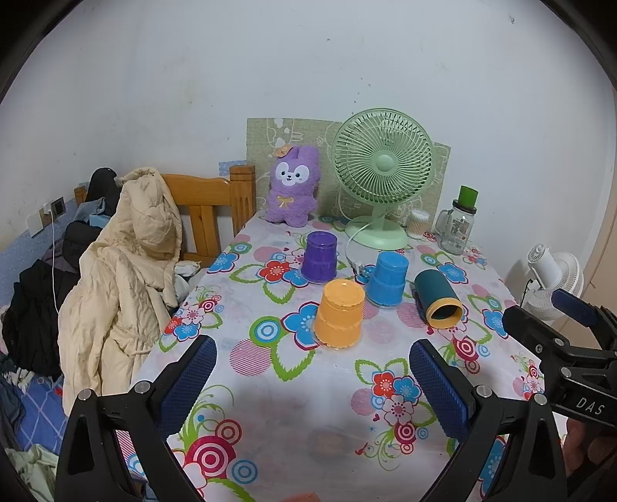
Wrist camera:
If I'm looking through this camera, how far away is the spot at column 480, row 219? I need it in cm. 64.5 centimeters from the camera.
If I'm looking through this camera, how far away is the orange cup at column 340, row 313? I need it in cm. 28.0 centimeters from the camera.
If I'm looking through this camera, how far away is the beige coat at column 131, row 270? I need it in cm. 41.5 centimeters from the camera.
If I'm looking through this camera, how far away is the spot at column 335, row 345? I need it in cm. 30.4 centimeters from the camera.
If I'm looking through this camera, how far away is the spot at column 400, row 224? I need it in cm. 69.4 centimeters from the camera.
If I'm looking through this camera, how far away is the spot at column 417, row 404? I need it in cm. 24.2 centimeters from the camera.
